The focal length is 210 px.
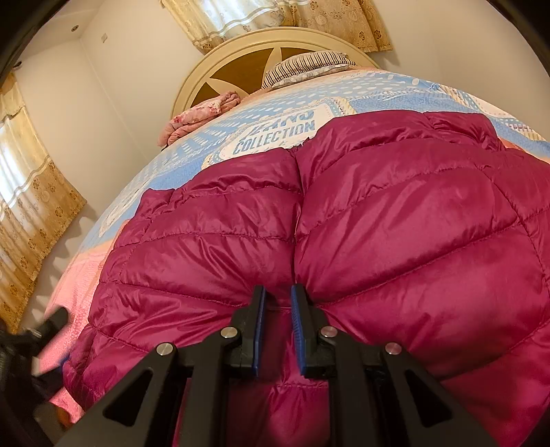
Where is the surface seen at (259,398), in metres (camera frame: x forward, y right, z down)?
(0.079, -0.009, 0.076)

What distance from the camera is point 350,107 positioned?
344 mm

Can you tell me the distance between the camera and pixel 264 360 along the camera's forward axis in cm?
9.2

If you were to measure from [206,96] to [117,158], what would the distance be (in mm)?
1084

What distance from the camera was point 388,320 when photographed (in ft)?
0.265

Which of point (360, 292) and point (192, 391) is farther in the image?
point (360, 292)

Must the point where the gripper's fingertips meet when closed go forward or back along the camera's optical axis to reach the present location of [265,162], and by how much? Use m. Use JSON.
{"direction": "forward", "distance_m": 0.053}

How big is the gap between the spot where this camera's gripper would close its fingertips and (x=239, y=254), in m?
0.036

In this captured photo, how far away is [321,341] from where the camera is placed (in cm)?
7.4

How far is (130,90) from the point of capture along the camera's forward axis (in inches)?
52.00

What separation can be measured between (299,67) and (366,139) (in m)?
1.326

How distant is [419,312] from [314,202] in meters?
0.091

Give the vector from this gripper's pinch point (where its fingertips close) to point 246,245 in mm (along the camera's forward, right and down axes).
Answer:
(4, -20, -31)

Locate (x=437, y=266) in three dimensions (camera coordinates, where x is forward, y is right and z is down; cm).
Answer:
(7.4, 7.1, 1.3)

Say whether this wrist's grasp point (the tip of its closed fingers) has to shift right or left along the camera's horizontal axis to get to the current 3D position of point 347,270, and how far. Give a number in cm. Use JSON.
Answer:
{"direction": "right", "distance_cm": 3.3}

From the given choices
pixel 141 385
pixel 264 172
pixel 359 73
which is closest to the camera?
pixel 141 385

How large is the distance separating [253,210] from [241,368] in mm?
108

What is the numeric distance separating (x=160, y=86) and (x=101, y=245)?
5.810 ft

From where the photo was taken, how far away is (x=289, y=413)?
0.241 ft

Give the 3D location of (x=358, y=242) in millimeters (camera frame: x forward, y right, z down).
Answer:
(98, 39, 3)

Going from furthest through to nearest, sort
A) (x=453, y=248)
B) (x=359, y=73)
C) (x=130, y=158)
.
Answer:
(x=130, y=158), (x=359, y=73), (x=453, y=248)

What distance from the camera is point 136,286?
0.141 metres

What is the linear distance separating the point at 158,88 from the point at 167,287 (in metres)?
2.115

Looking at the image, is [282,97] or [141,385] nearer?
[141,385]

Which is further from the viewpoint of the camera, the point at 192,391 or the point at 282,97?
the point at 282,97

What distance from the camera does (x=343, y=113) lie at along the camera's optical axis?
0.343 meters

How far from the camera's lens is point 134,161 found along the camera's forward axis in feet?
5.813
